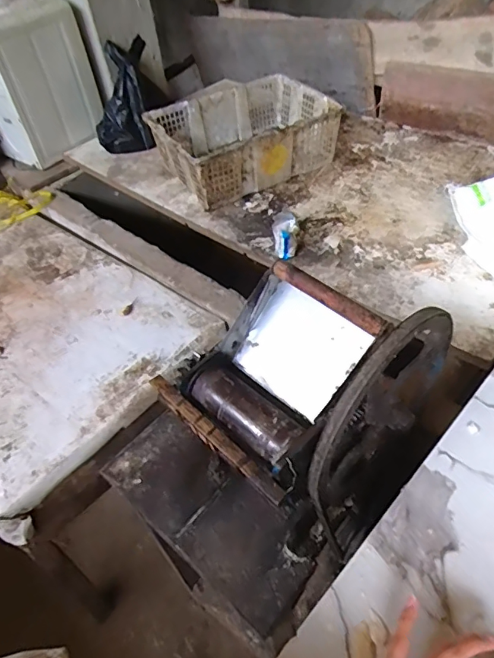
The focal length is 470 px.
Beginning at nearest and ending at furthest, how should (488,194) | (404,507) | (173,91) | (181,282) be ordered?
(404,507), (488,194), (181,282), (173,91)

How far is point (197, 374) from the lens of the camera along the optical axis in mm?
604

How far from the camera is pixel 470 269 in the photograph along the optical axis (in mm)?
1007

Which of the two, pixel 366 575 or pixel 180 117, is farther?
pixel 180 117

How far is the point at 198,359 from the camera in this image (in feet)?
2.055

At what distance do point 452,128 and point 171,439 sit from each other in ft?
4.149

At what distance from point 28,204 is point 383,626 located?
4.750 ft

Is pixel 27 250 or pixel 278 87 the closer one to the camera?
pixel 27 250

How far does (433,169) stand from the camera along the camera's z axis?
4.234 ft

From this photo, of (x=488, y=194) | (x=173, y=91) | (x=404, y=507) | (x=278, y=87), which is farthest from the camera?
(x=173, y=91)

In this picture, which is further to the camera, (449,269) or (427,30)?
(427,30)

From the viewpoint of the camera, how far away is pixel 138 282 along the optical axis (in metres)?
1.141

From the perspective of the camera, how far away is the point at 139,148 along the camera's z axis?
1.506 m

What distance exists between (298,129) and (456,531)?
1053 mm

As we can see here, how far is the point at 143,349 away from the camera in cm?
98.0

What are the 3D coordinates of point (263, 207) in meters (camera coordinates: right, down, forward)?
(0.044, -0.326, 1.246)

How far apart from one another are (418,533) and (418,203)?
0.938 m

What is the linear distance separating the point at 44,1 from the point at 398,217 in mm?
1147

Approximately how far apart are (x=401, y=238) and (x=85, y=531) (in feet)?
3.564

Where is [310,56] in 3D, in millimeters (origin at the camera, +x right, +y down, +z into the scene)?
(218, -942, 1579)

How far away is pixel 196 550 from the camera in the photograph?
69.8 centimetres

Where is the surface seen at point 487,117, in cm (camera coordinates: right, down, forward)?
(70.7, -62.5, 134.7)

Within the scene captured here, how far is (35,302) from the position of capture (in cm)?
113.4
